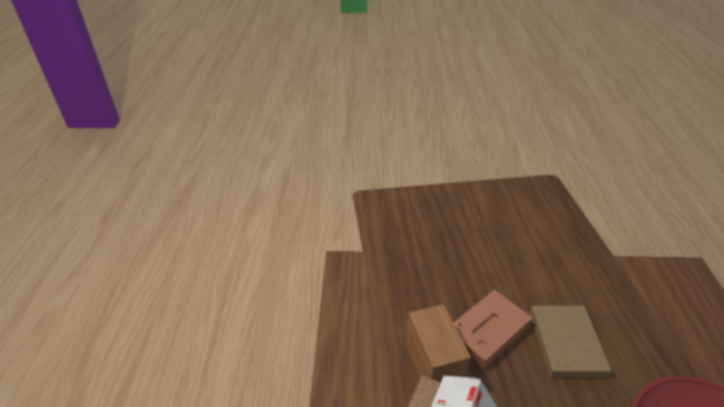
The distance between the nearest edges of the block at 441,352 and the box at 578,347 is 4 inches.
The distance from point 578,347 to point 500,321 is 4 inches.
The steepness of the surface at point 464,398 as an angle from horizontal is 32°.
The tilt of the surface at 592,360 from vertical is 90°.
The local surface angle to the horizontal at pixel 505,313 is 0°.
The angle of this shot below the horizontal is 41°.
